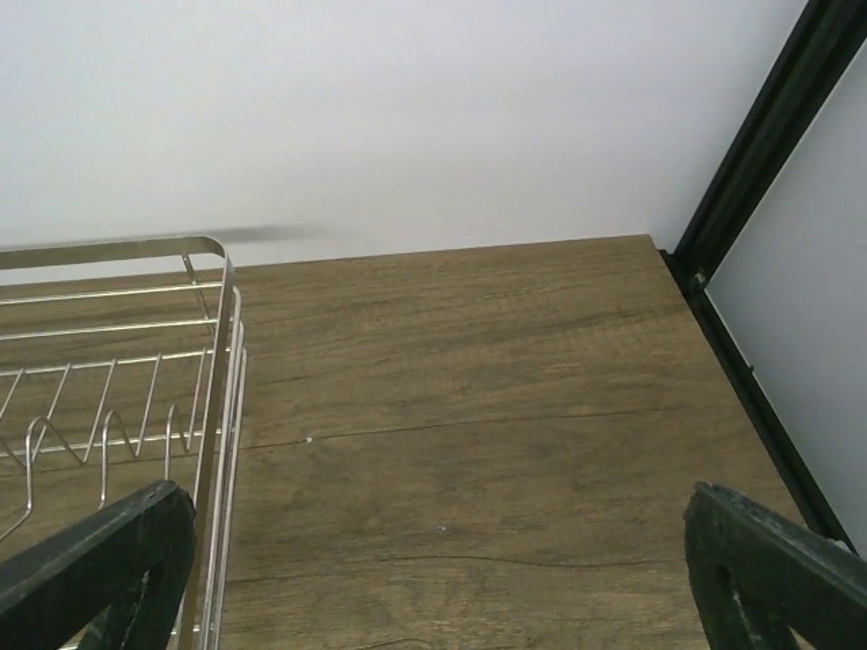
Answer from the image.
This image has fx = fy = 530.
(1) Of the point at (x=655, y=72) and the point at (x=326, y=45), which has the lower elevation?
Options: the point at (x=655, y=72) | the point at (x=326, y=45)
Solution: the point at (x=655, y=72)
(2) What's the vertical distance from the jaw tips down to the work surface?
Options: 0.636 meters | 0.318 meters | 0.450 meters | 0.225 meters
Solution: 0.225 meters
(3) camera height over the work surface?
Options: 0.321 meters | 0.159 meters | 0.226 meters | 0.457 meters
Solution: 0.321 meters
